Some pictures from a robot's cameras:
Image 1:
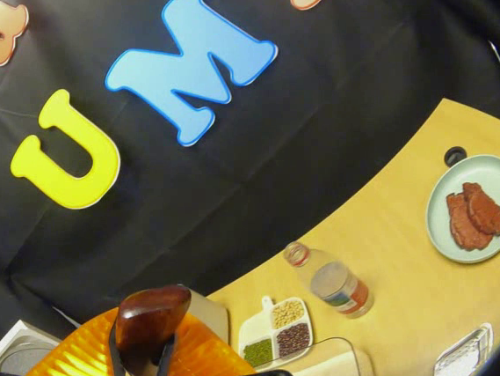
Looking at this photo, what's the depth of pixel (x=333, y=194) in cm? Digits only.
73.5
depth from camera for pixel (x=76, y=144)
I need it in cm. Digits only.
62.8
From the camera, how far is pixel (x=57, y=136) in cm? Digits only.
61.0
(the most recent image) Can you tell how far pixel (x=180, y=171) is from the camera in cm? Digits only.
68.3
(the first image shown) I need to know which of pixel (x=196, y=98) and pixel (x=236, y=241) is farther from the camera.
pixel (x=236, y=241)
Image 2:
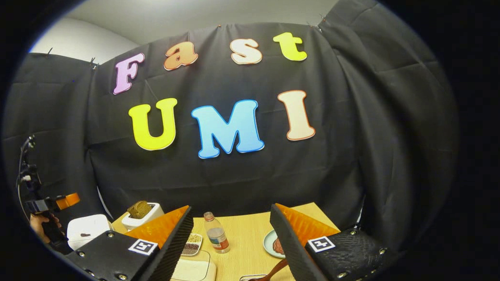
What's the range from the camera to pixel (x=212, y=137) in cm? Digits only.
79.4
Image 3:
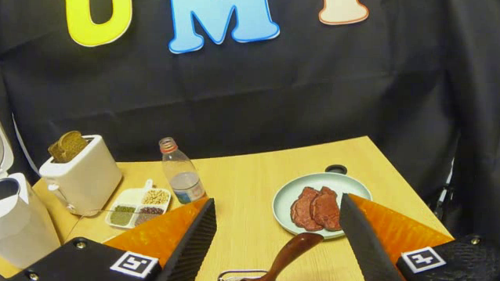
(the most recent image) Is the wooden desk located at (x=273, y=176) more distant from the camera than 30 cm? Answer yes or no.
yes
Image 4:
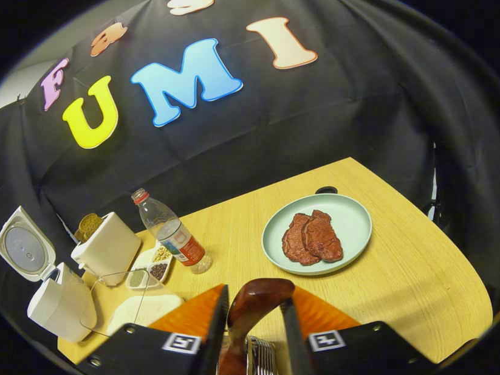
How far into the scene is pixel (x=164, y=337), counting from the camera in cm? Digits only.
5.8
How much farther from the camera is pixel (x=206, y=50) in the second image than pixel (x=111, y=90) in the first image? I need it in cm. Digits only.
19.6
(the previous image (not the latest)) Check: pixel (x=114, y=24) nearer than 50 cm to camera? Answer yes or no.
no
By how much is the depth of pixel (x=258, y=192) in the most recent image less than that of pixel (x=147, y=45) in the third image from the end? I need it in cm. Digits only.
14.5
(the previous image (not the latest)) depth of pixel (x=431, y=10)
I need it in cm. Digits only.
57.8
